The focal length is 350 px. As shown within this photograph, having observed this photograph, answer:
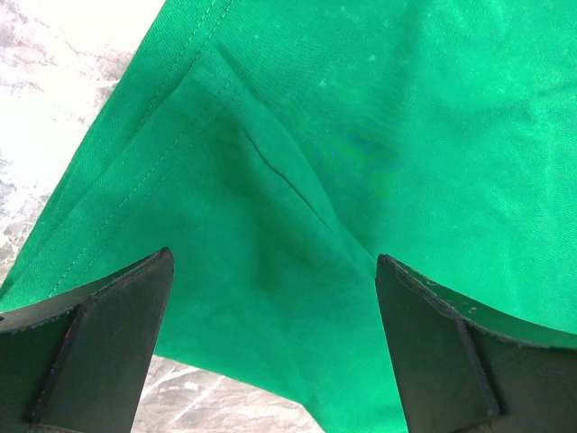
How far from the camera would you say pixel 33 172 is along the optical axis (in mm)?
141

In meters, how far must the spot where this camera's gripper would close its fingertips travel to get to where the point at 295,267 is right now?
0.048

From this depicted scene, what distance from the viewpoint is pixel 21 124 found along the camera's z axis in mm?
134

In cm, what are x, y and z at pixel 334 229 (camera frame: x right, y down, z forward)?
(2.6, 0.6, 19.4)

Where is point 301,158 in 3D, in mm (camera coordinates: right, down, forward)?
(7, -29, 172)

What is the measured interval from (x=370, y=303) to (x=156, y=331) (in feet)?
0.450

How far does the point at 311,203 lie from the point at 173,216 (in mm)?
69

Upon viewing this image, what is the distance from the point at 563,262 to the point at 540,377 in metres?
0.283

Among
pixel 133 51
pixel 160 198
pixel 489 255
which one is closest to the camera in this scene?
pixel 133 51

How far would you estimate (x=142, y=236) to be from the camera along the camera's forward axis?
0.164m

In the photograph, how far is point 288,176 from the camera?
173 millimetres

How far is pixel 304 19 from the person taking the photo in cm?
15.0

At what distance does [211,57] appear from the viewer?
0.465ft

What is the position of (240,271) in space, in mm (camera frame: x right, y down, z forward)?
(-25, 28, 186)

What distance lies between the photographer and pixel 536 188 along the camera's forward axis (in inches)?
9.13

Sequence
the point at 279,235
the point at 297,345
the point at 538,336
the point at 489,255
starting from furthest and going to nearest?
the point at 489,255
the point at 297,345
the point at 279,235
the point at 538,336

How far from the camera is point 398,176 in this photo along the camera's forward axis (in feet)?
0.641

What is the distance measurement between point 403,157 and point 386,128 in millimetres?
20

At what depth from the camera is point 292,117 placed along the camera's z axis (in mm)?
165

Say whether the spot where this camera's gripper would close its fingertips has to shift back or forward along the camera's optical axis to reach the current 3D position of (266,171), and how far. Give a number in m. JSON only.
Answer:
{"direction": "forward", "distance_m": 0.020}

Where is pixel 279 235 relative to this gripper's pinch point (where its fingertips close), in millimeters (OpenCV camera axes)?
(2, -9, 35)

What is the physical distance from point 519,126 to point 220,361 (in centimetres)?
22.4

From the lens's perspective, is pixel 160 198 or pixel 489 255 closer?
pixel 160 198

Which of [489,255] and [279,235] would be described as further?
[489,255]

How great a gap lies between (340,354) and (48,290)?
0.172 m

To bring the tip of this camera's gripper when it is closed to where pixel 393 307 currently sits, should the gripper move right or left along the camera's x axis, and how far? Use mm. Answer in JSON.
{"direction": "right", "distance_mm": 44}

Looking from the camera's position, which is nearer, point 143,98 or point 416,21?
point 143,98
